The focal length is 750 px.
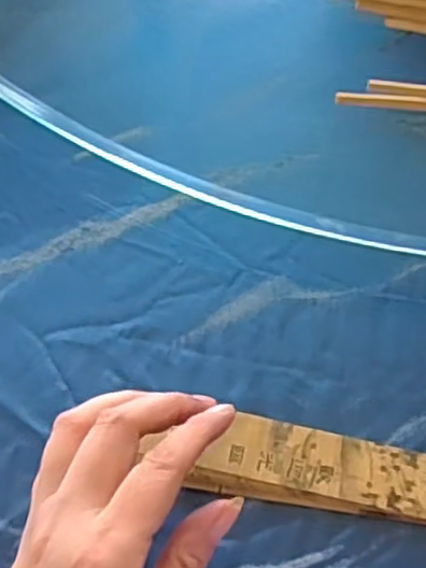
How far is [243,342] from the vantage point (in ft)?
1.278

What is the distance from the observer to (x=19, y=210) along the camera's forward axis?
16.53 inches

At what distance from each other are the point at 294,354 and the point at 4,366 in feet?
0.488

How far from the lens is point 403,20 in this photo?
0.425 meters

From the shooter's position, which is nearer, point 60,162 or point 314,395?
point 314,395

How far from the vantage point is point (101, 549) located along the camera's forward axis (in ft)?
0.818

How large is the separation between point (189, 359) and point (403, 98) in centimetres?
17.8

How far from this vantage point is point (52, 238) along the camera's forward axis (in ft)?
1.353

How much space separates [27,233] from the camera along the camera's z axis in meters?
0.414

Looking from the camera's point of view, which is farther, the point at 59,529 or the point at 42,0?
the point at 42,0

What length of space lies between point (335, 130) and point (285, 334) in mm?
132

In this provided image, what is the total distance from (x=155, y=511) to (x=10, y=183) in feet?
0.766

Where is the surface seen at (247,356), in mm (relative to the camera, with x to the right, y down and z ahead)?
(18, 38, 386)

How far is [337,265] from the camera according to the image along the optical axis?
0.409 metres

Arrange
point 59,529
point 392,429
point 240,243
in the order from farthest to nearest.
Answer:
point 240,243 → point 392,429 → point 59,529

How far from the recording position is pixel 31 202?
0.421 meters

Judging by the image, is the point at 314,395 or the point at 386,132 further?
the point at 386,132

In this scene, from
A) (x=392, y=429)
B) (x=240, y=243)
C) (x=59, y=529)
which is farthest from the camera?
(x=240, y=243)

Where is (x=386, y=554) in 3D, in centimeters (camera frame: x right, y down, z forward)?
(8.3, 12.9, 34.6)

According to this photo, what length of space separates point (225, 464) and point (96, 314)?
0.347ft

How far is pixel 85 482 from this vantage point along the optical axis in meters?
0.270

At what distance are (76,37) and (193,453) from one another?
272 mm

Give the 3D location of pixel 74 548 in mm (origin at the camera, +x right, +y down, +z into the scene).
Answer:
(-47, 90, 251)
